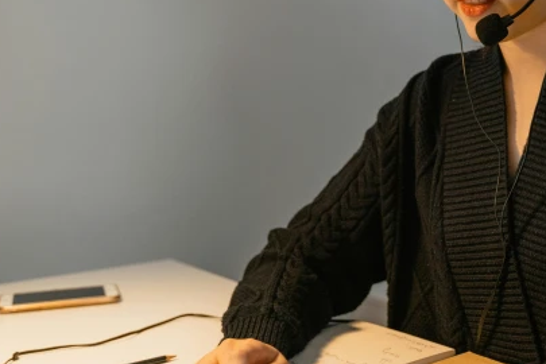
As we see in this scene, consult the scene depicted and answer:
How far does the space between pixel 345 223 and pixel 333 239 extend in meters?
0.03

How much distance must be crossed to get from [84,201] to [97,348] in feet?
1.58

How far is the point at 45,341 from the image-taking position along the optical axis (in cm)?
95

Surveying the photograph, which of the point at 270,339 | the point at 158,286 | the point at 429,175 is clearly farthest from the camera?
the point at 158,286

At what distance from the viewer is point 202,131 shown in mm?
1440

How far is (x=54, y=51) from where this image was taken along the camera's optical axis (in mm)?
1296

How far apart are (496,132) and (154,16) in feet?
2.35

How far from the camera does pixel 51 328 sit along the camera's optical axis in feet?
3.30

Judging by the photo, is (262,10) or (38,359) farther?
(262,10)

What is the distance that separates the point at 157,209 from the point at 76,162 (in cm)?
17

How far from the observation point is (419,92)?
998 millimetres

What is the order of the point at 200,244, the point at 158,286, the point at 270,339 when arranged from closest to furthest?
the point at 270,339 → the point at 158,286 → the point at 200,244

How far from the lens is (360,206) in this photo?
38.9 inches

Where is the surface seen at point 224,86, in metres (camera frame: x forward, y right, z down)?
(1.45, -0.09, -0.18)

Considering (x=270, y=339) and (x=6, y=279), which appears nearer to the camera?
(x=270, y=339)

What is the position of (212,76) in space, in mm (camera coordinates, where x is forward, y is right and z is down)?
(1438, -112, -196)

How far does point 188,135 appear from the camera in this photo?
1429 millimetres

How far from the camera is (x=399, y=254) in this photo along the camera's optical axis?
0.98m

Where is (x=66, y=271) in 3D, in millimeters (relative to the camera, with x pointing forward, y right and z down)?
(1353, -349, 151)

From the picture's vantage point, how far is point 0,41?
1.25 m

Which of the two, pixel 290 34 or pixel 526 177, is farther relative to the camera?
pixel 290 34

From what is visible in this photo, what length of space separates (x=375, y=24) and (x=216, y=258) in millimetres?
593

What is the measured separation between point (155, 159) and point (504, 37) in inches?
30.7
